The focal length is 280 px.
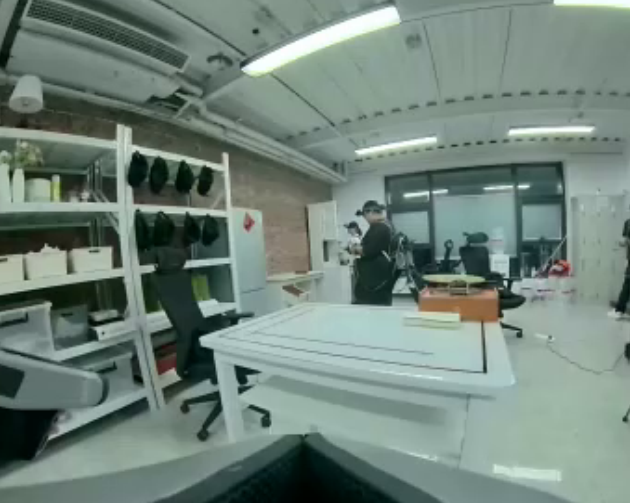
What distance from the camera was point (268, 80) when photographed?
114.61 inches

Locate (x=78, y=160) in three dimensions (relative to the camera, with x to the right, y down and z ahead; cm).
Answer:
(-176.7, -75.6, 174.6)

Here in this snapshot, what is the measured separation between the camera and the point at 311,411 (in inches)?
27.91

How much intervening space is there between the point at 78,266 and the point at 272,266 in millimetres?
2891

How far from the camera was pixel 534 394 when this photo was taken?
1.573 m

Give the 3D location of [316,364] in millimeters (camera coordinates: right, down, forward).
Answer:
(4, 239, 560)

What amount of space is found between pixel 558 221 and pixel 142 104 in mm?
6376

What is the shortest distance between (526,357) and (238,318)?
263.1 cm

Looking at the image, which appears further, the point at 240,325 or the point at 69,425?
the point at 69,425

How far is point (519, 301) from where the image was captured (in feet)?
8.543

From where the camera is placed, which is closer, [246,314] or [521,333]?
[246,314]

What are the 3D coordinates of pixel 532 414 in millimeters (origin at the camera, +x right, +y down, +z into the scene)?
(1426, 999, 1352)

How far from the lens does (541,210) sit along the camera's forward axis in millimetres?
4428

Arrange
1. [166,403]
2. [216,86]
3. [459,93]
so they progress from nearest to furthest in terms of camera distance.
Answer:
[166,403] → [216,86] → [459,93]

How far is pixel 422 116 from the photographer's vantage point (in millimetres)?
3616

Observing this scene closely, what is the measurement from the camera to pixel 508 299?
2.617 metres

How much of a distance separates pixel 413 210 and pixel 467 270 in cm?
272.6

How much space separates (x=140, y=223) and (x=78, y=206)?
0.413 metres

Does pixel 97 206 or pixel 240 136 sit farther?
pixel 240 136

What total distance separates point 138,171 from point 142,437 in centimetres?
175.3

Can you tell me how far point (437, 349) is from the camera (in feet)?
1.888

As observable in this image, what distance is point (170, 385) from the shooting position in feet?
6.771

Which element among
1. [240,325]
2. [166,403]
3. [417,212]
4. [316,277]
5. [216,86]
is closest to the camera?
[240,325]
